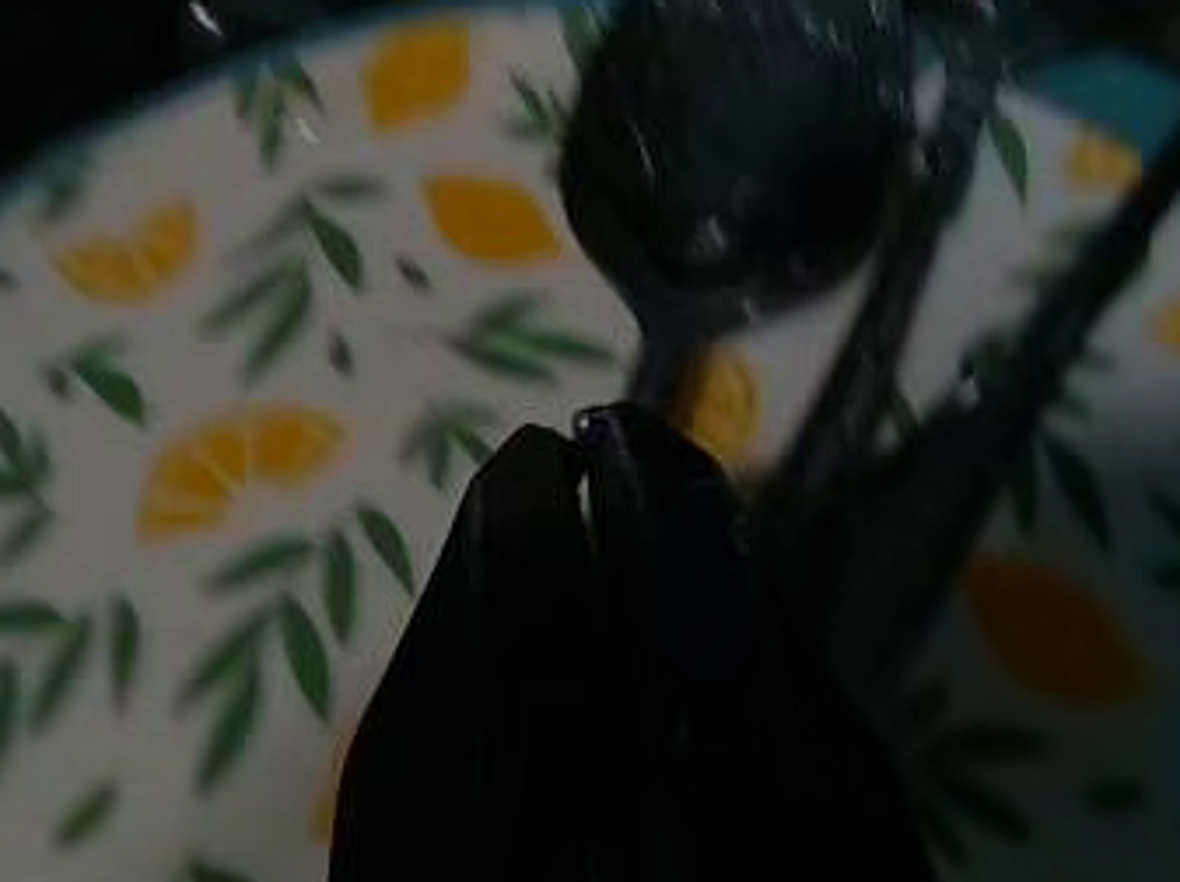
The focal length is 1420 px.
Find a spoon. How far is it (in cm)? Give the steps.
Pixel: (737, 138)
Endpoints: (590, 64), (881, 210)
Size in pixels = √((881 − 590)² + (210 − 64)²) = 326 px
Actual size ≈ 4.2 cm
Distance from the camera = focal length × actual size ÷ size in pixels = 1420 × 4.2 ÷ 326 = 18.3 cm
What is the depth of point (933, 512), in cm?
14.9
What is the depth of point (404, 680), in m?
0.081
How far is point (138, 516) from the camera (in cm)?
16.0
